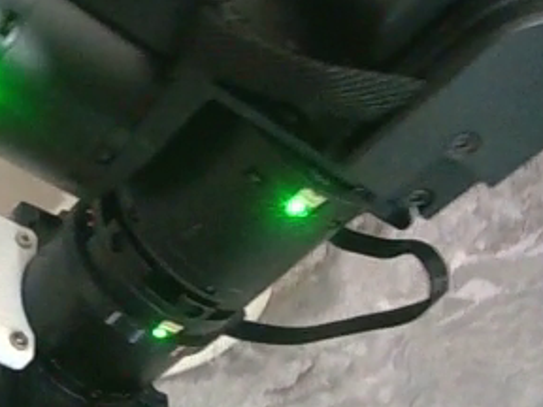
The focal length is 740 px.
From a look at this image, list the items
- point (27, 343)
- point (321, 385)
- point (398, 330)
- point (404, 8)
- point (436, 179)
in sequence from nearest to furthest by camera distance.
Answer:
1. point (404, 8)
2. point (436, 179)
3. point (27, 343)
4. point (321, 385)
5. point (398, 330)

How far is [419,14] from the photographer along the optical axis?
15.0 cm

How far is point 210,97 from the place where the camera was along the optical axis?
0.17 metres

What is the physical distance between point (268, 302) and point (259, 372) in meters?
0.06

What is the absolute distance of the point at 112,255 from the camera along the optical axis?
203 millimetres

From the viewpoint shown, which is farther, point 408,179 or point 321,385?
point 321,385

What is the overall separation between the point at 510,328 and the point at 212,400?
0.22 m

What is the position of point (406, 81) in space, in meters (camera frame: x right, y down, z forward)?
(0.026, -0.024, 0.150)

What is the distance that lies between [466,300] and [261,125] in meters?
0.43

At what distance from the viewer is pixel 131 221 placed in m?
0.20

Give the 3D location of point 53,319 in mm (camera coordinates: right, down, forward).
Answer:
(-65, 34, 215)

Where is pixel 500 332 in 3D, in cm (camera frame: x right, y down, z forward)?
(15.7, 8.9, 54.6)

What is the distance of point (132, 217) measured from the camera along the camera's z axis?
19.6 cm

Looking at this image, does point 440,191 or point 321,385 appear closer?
point 440,191

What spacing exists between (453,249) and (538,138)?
0.45 metres

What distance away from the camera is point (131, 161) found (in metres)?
0.17

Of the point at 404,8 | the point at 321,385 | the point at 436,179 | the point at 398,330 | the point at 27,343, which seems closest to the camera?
the point at 404,8

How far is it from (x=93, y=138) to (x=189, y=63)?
2.8cm

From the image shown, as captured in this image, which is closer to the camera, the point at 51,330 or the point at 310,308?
the point at 51,330

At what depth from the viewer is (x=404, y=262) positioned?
59.0 centimetres

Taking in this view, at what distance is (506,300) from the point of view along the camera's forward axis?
56.9 centimetres

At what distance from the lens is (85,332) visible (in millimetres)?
212

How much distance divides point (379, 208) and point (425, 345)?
0.37 metres
